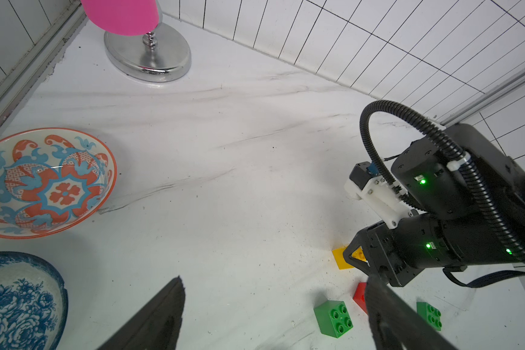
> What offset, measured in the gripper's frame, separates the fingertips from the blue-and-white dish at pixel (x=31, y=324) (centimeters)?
23.1 cm left, then 12.8 cm down, then 5.3 cm forward
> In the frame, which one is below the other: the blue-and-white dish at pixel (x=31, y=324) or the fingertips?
the blue-and-white dish at pixel (x=31, y=324)
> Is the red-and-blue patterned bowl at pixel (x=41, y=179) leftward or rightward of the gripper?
left
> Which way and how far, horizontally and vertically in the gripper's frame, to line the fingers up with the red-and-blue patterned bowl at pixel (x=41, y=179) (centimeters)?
27.1 cm left, then 3.3 cm down
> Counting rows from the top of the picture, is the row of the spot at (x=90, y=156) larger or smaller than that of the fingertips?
smaller
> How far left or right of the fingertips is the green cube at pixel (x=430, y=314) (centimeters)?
29.0 cm right
